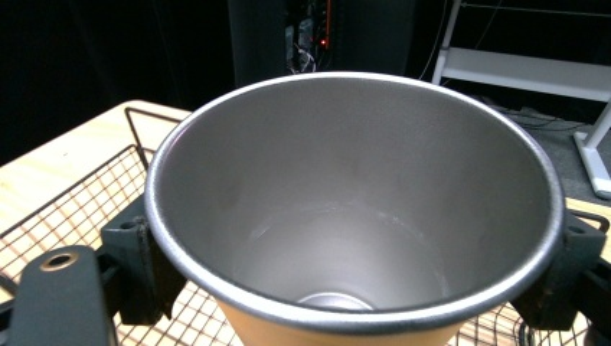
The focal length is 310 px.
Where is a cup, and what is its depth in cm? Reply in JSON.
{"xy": [353, 201], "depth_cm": 13.0}
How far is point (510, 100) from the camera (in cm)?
176.1
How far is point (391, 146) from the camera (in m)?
0.11
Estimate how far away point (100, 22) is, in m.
1.14
